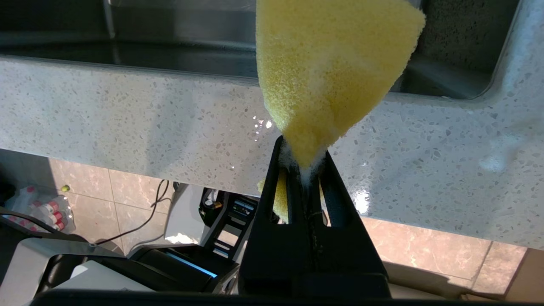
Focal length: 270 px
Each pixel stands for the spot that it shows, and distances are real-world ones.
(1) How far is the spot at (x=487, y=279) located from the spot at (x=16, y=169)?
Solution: 252.8 cm.
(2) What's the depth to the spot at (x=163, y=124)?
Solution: 24.8 cm.
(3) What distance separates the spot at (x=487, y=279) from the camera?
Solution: 115.0 cm.
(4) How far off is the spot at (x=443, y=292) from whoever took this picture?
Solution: 121.6 cm.
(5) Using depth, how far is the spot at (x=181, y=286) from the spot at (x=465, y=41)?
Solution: 47.3 cm.
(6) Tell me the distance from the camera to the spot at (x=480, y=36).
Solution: 21.1 cm.
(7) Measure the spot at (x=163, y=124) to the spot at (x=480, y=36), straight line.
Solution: 27.1 cm.
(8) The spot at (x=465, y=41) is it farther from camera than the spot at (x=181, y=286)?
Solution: No.
